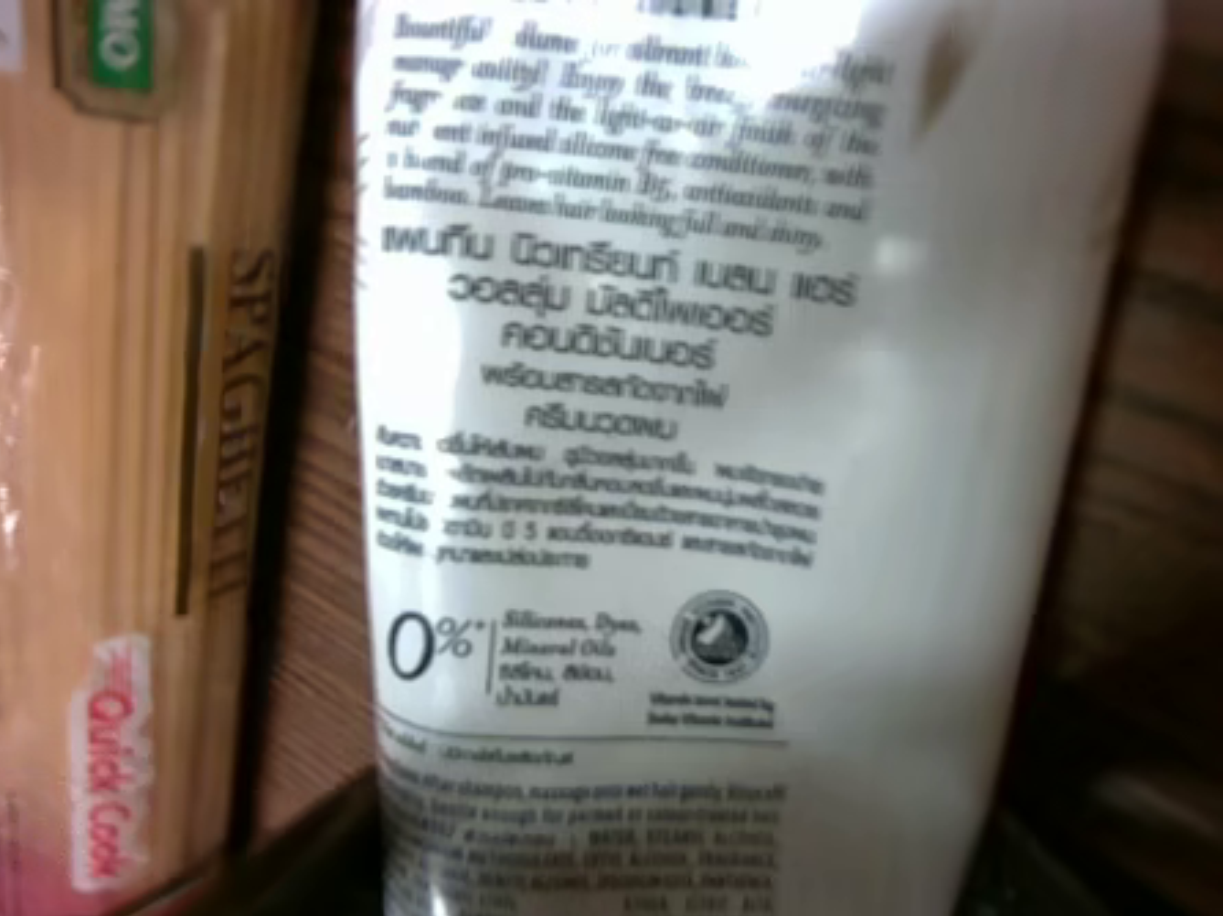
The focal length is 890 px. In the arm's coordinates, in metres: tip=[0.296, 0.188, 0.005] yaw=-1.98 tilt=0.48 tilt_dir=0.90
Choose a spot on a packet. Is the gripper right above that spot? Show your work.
Packet: at (736, 215)
Going straight down, the gripper lands at: (743, 730)
Error right in the image ≈ 0.010 m
Error up in the image ≈ 0.061 m
Image right, in the arm's axes = (cos(yaw), sin(yaw)) = (cos(-1.98), sin(-1.98)) = (-0.398, -0.917)
Image up, in the arm's axes = (-sin(yaw), cos(yaw)) = (0.917, -0.398)
Move = error right · image right + error up · image up = 0.010 · (-0.398, -0.917) + 0.061 · (0.917, -0.398) = (0.052, -0.033) m
Target = tip + move = (0.296, 0.188) + (0.052, -0.033) = (0.348, 0.155) m
Distance to move = √(0.052² + (-0.033)²) = 0.062 m
Lined up (within 0.02 m)? 0.062 ≥ 0.02, so no
